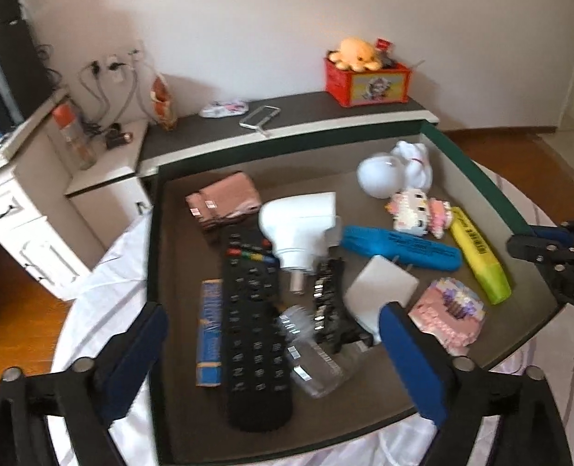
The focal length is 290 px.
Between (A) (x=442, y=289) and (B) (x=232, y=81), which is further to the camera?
(B) (x=232, y=81)

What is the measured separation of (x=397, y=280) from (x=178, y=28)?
44.16 inches

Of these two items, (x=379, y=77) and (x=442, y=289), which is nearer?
(x=442, y=289)

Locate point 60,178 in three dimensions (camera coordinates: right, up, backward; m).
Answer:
(-0.790, 0.189, -0.757)

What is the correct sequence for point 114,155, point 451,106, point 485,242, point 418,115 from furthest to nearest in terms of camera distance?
point 451,106, point 418,115, point 114,155, point 485,242

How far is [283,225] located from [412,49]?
1419 millimetres

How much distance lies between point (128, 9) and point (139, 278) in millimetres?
1071

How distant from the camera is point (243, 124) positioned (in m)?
0.98

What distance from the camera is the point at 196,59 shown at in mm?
932

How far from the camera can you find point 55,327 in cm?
88.8

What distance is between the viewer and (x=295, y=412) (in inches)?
5.93

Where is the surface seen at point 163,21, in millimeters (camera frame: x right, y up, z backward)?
(-447, 787, -772)

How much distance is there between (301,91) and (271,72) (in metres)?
0.17

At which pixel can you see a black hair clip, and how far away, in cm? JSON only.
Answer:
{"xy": [328, 297], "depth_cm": 17.2}

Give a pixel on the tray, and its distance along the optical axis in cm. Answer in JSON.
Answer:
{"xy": [166, 440], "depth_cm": 10.5}

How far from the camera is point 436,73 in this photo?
1.23 metres

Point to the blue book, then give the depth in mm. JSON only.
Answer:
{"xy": [210, 329], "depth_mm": 176}

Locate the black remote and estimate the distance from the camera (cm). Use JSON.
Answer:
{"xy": [254, 338], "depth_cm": 16.6}

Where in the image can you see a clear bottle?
[319, 362]

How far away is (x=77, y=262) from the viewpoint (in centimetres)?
83.0

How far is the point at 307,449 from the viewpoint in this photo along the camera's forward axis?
101 mm

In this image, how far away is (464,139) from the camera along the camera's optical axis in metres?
1.62
